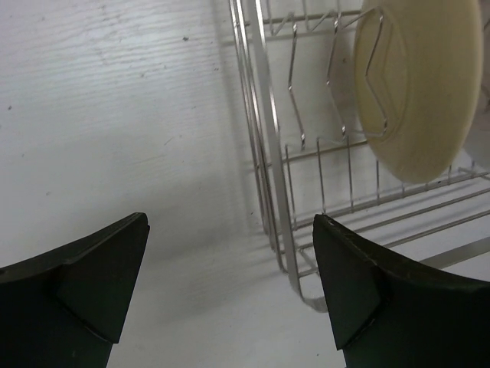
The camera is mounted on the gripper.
Operator: Would lifting the tan plate located at <426, 68> straight up in the picture leave it on the left side of the image?
Robot: no
Operator: To centre the tan plate located at <426, 68> in the shot, which way should the camera pan, right or left?
Robot: right
Operator: Trimming one side off the image so that the part of the dish rack located at <335, 151> is cut out, which side goes, the left or right?
Robot: right
